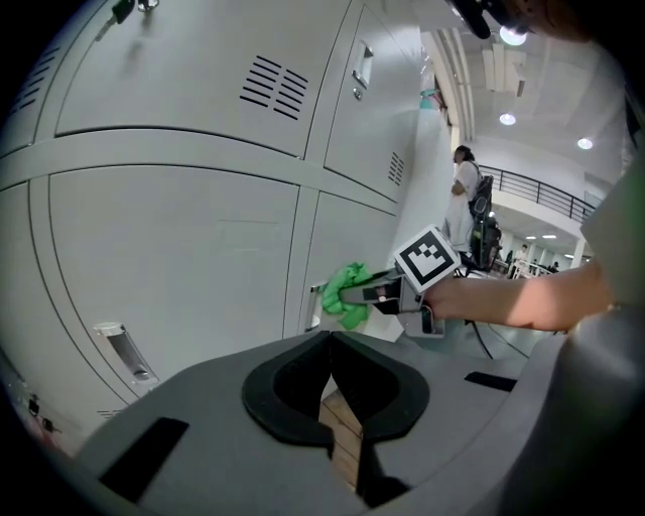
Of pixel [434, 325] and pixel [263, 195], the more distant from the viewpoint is pixel [434, 325].
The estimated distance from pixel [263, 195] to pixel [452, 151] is 782 millimeters.
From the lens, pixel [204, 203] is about 110 millimeters away.
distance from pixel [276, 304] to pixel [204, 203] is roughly 159 millimeters
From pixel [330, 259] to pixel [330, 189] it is 111 millimeters.
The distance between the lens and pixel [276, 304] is 211 millimeters.
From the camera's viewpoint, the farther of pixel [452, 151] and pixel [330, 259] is pixel [452, 151].
